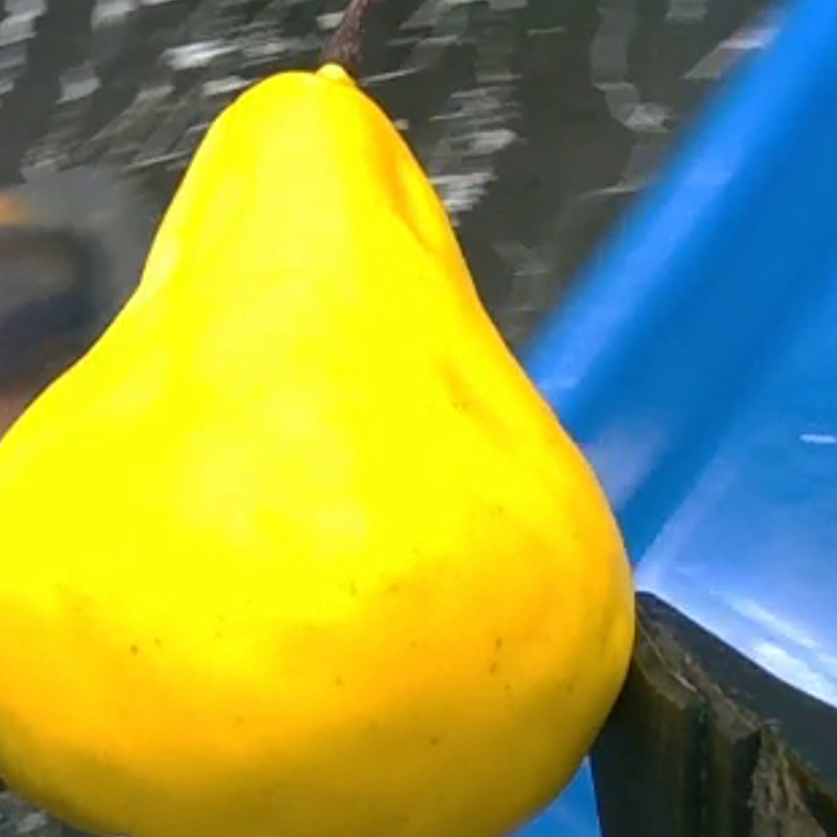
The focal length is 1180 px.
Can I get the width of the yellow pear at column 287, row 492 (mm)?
63 millimeters
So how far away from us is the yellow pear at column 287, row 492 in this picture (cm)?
10.2 centimeters
